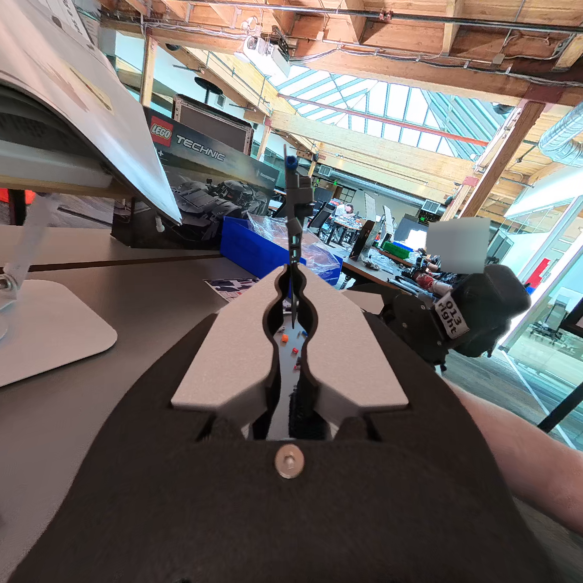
Is the surface at (308, 297) more remote from the camera than the surface at (249, 385)? Answer yes or no. -> yes
Would the surface at (566, 202) be farther from the viewpoint than the surface at (562, 78)? Answer yes or no. -> yes
Say the depth of the surface at (19, 295). [millimetres] -> 285 millimetres
Which is farther out, the surface at (54, 268) or the surface at (523, 364)? -> the surface at (523, 364)
